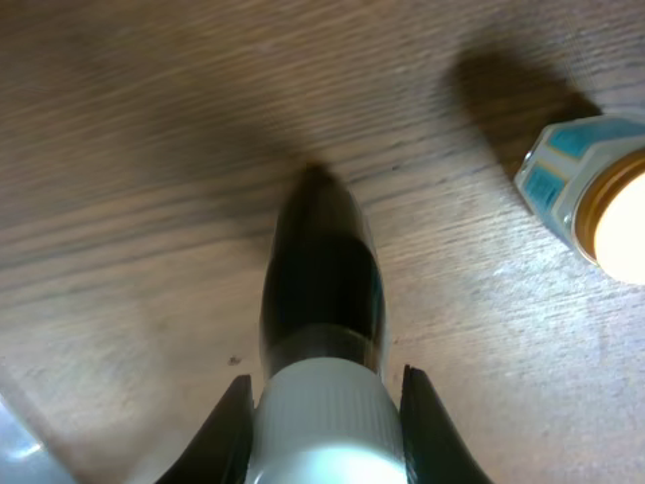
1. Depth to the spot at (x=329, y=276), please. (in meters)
0.121 meters
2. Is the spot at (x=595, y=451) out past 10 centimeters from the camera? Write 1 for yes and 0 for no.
1
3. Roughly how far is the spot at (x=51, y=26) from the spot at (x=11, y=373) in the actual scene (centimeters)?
16.9 centimeters
